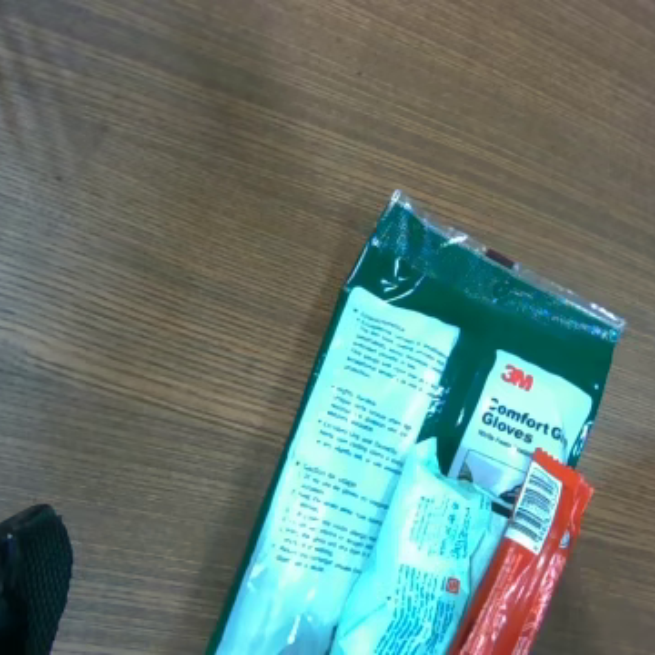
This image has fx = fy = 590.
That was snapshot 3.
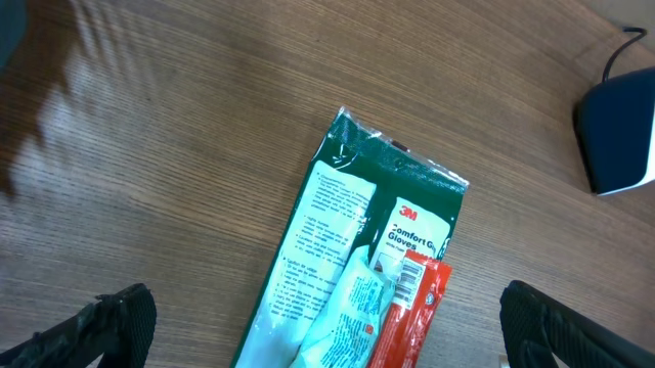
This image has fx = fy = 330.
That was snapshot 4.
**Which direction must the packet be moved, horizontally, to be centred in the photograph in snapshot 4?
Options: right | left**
left

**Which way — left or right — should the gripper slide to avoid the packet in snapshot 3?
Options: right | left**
left

